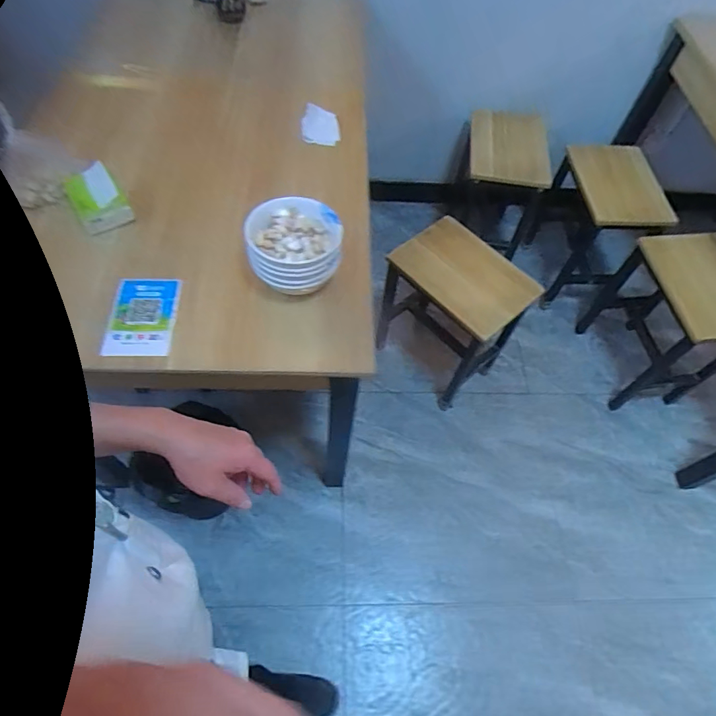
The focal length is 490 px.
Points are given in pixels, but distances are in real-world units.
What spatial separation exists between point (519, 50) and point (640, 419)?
3.972 ft

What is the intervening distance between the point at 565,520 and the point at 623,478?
9.12 inches

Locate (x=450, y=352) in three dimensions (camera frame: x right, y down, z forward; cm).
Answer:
(28.3, -1.7, 150.4)

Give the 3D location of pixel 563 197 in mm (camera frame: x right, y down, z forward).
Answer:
(765, -598, 1820)

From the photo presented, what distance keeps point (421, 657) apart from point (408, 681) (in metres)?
0.060

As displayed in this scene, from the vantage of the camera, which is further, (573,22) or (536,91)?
(536,91)

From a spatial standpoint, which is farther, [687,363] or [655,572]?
[687,363]

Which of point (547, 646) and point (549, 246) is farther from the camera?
point (549, 246)

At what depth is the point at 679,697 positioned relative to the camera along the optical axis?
3.804 ft

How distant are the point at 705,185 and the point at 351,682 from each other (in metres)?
2.022

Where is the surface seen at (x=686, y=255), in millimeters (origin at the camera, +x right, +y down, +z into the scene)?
(890, -276, 1326)

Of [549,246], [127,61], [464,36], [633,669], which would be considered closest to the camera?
[633,669]

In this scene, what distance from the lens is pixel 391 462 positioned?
1421mm

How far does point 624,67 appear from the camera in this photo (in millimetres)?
1518

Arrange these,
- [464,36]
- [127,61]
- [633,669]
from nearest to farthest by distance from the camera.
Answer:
[633,669] < [127,61] < [464,36]

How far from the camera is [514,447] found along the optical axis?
1.467m

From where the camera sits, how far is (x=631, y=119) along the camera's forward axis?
162.1cm

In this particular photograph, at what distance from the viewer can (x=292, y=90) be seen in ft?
4.677

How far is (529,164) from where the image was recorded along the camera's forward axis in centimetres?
143.4

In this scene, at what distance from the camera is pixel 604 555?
4.338 ft

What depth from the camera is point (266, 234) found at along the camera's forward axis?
0.763 meters

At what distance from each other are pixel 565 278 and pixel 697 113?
2.227 ft

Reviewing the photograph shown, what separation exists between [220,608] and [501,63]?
1.798 meters
